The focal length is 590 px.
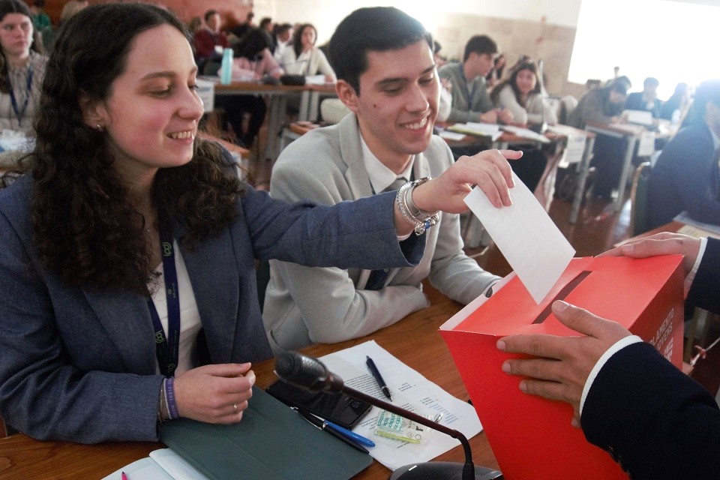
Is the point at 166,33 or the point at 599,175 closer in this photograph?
the point at 166,33

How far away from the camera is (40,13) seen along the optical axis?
310 inches

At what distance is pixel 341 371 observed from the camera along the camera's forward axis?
1.22 metres

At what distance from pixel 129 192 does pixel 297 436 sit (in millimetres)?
601

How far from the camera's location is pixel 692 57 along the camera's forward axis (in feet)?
29.7

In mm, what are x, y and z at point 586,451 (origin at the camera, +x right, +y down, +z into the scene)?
(305, 286, 790)

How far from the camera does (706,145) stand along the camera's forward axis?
3.17 meters

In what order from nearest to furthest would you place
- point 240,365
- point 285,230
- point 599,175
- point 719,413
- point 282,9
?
point 719,413, point 240,365, point 285,230, point 599,175, point 282,9

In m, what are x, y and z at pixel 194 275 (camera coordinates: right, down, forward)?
(-0.35, 0.08, 1.25)

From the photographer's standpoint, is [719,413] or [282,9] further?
[282,9]

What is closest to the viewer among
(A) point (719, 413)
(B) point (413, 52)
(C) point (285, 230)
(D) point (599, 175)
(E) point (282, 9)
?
(A) point (719, 413)

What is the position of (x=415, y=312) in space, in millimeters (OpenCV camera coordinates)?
(145, 190, 1542)

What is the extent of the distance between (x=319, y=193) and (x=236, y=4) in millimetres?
10572

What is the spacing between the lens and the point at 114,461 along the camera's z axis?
94 centimetres

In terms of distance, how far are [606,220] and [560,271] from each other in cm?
562

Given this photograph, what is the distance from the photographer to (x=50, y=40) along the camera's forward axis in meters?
1.12

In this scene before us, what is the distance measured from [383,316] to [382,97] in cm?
61

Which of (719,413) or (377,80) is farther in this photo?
(377,80)

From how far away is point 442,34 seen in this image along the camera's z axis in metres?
12.2

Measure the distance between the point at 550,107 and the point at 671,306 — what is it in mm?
6047

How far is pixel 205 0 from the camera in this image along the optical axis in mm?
10453

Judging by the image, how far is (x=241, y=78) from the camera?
636 centimetres

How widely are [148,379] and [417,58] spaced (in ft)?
3.48
